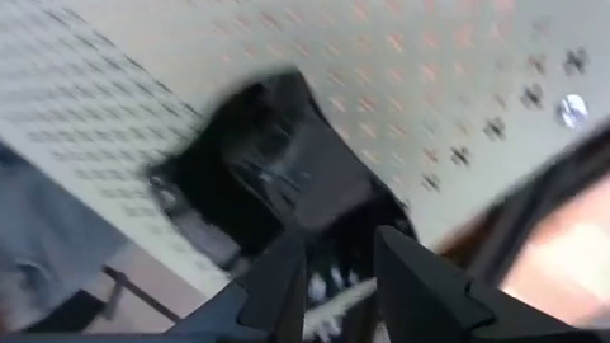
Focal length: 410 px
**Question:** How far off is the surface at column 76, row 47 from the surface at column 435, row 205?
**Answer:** 175 mm

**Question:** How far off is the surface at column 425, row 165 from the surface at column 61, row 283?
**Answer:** 790 mm

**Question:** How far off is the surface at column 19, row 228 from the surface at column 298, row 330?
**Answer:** 820 mm

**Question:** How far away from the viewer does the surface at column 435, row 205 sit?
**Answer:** 171 mm

